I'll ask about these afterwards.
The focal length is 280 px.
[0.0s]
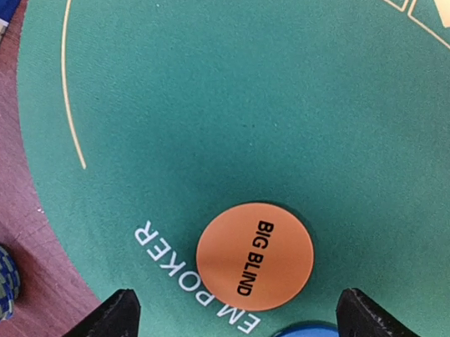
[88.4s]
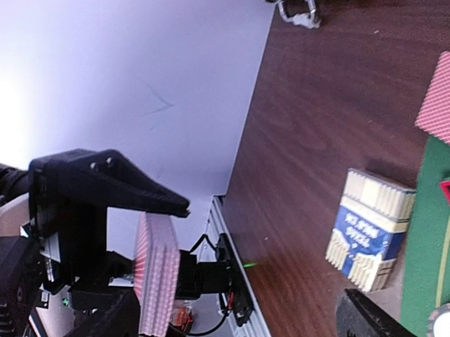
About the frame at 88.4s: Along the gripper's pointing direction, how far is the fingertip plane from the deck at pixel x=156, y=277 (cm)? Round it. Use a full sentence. The deck at pixel x=156, y=277 lies ahead of the gripper tips, along the gripper axis, by 3 centimeters.
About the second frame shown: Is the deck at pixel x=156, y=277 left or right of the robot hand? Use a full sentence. To reach the deck at pixel x=156, y=277, the hand has to go left.
